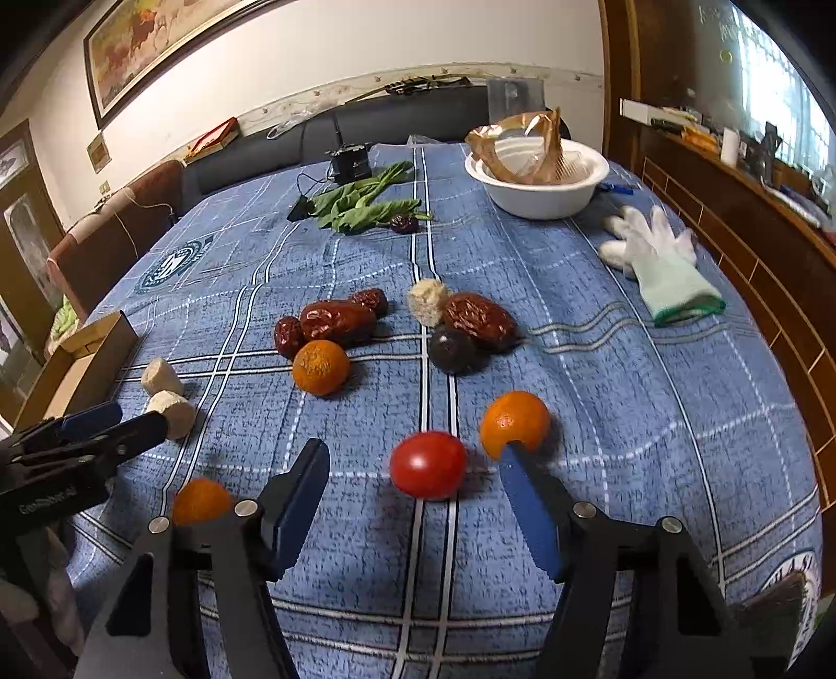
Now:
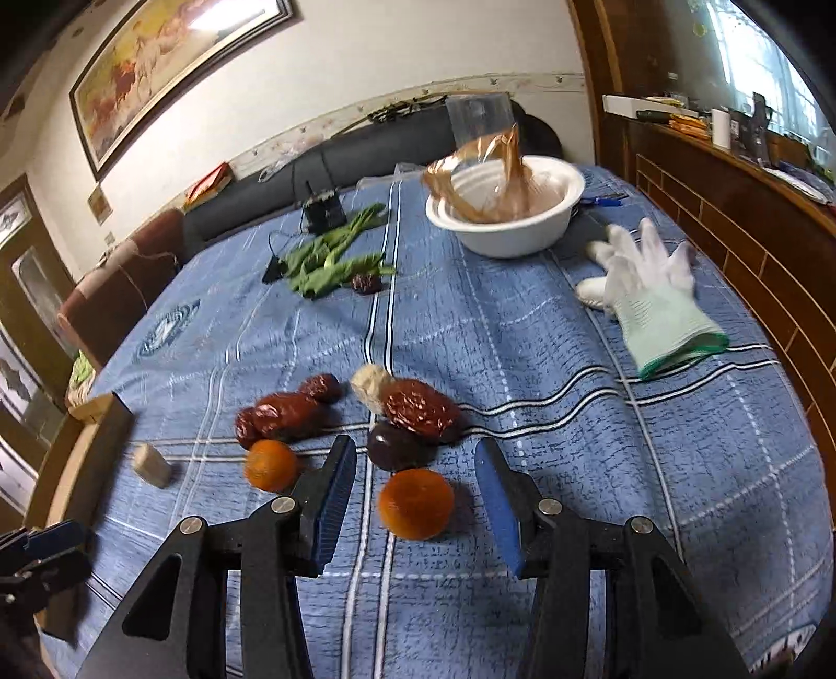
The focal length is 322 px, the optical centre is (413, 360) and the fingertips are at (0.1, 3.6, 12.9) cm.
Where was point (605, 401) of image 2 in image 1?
[633, 328]
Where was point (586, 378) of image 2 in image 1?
[615, 310]
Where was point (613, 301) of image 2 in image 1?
[631, 259]
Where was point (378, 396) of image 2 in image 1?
[437, 305]
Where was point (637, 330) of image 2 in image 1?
[651, 285]
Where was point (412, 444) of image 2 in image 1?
[470, 348]
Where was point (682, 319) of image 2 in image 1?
[688, 281]
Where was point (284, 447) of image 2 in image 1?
[338, 348]
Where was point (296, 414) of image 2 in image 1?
[349, 319]
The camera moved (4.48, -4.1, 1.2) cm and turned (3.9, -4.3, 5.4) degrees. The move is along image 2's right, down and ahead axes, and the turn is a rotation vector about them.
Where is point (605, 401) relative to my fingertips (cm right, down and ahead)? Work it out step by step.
Match in image 1: (633, 328)
Lens distortion: too large to triangulate
Depth ≈ 13.5 cm
Right of the camera ≈ 9.3 cm
Down from the camera ≈ 2.0 cm
From the fingertips = (right, down, depth) − fingertips = (9.3, 2.0, 13.5) − (0.1, 3.6, 12.9) = (9.2, -1.6, 0.6) cm
Between the fingers? no
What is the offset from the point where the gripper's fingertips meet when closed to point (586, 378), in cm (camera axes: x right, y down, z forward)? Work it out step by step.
Match in image 1: (615, 310)
Lens distortion: too large to triangulate
Depth ≈ 15.0 cm
Right of the camera ≈ 9.0 cm
Down from the camera ≈ 1.0 cm
From the fingertips = (right, down, depth) − fingertips = (9.0, 1.0, 15.0) − (0.1, 3.6, 12.9) = (8.9, -2.6, 2.1) cm
Between the fingers? no
